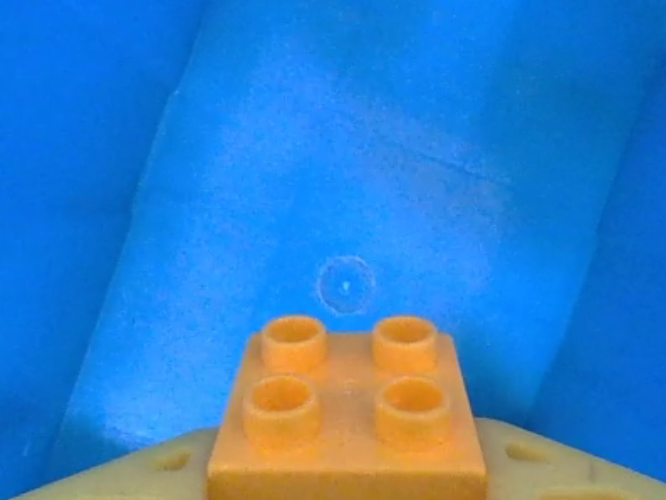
[request] Which is closer: the spot at pixel (x=413, y=364), the spot at pixel (x=145, y=435)?
[reply] spot at pixel (x=413, y=364)
[request] which is deeper the spot at pixel (x=398, y=400) or the spot at pixel (x=549, y=9)
[reply] spot at pixel (x=549, y=9)
[request] Which is the closer of the two, the spot at pixel (x=544, y=215) or the spot at pixel (x=405, y=490)?
[reply] spot at pixel (x=405, y=490)
[request] Distance between the spot at pixel (x=549, y=9) and the orange lego @ (x=351, y=395) please
Answer in centimeters. Just the number.
[reply] 14.2
[request] Let me know the depth of the orange lego @ (x=351, y=395). Answer in centimeters. Just the number.
[reply] 8.6
[request] How far away does the spot at pixel (x=361, y=396) sit from the point where this was shot (centimeters)? Just the number.
[reply] 8.5
